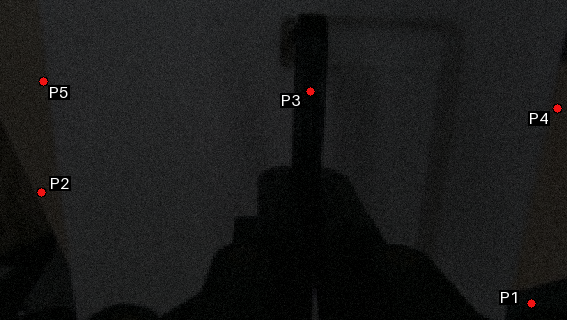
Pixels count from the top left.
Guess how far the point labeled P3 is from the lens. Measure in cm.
About 8.8 cm
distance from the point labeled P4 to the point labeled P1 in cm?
About 103.1 cm
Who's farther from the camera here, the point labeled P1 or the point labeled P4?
The point labeled P1
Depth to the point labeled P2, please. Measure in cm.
About 33.6 cm
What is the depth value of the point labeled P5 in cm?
About 31.5 cm
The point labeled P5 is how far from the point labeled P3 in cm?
About 31.8 cm
